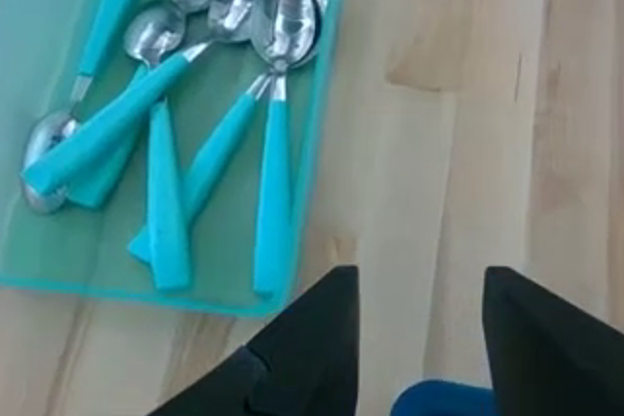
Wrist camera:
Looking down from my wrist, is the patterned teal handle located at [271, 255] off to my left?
yes
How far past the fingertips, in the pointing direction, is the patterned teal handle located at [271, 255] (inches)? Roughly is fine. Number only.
8
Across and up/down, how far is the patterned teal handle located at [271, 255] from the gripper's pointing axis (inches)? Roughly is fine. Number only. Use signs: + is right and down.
-2, 4
